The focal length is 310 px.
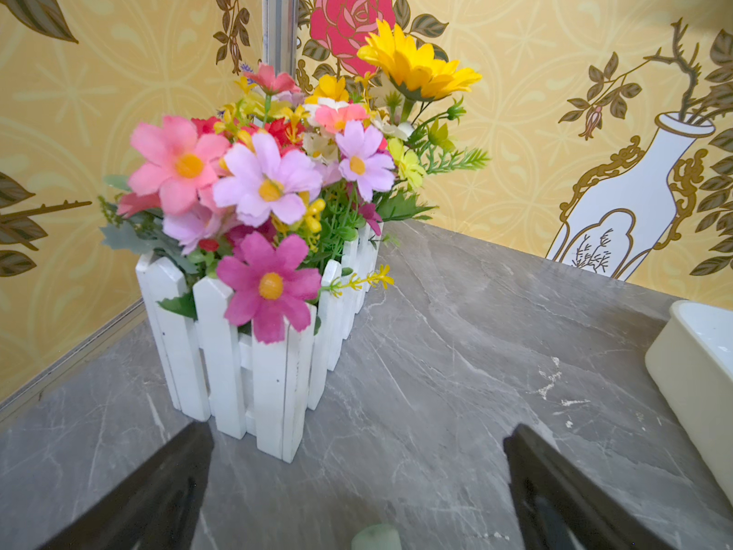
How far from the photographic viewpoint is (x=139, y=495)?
0.213 feet

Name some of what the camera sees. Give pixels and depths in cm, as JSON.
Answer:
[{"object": "flower planter", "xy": [252, 381], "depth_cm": 17.3}]

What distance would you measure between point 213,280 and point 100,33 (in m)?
0.248

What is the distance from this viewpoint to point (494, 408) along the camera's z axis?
260 mm

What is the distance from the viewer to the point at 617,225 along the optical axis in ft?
1.547

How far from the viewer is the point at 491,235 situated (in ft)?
1.708

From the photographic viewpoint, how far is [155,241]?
0.425 feet

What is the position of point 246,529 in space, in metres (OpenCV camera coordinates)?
(-0.066, 0.130, 0.167)

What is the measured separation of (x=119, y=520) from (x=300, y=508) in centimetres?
14.6

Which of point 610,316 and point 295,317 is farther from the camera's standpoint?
point 610,316

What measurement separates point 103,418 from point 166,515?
17.0cm

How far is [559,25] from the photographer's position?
14.93 inches

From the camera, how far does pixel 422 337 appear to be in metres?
0.308

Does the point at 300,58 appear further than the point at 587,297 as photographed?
Yes

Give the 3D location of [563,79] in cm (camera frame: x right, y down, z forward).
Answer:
(25.4, -23.7, 40.3)

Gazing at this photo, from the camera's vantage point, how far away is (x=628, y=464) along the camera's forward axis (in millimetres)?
245

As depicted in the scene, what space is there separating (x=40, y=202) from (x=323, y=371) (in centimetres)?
24.6

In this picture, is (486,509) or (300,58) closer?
(486,509)
